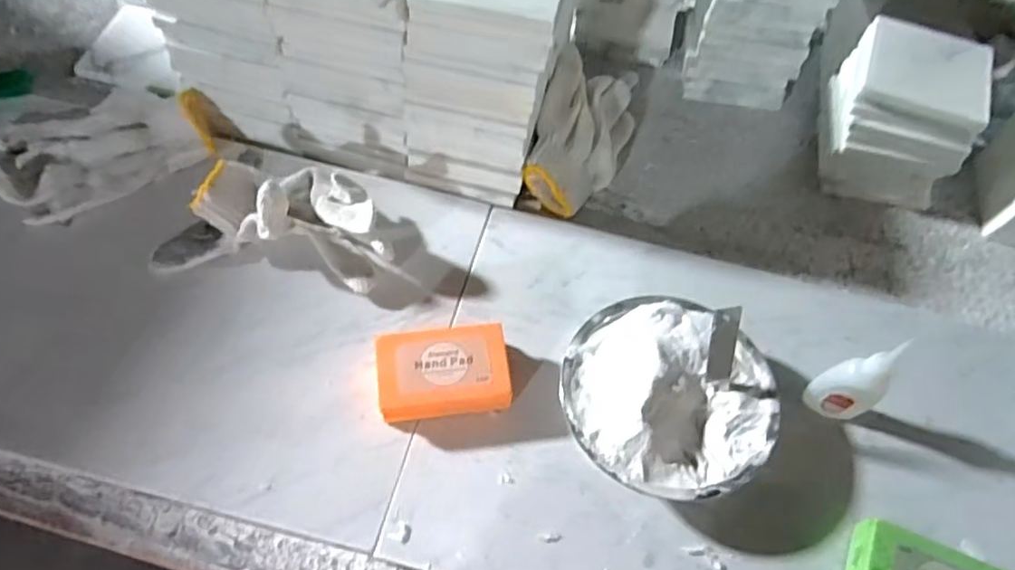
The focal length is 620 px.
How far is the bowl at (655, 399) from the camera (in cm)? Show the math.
Edge pixels: (558, 395), (779, 397)
Physical size ≈ 16.0 cm
Size in pixels = √((779 - 558)² + (397 - 395)²) = 221 px
Depth = focal length · physical size / size in pixels = 620 · 16.0 / 221 = 44.9 cm
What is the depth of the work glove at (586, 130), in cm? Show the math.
Edge pixels: (605, 74), (557, 217)
Physical size ≈ 13.9 cm
Size in pixels = √((605 - 557)² + (217 - 74)²) = 151 px
Depth = focal length · physical size / size in pixels = 620 · 13.9 / 151 = 57.1 cm
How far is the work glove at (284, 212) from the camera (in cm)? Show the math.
Edge pixels: (154, 251), (420, 283)
Physical size ≈ 21.2 cm
Size in pixels = √((420 - 154)² + (283 - 251)²) = 268 px
Depth = focal length · physical size / size in pixels = 620 · 21.2 / 268 = 49.0 cm
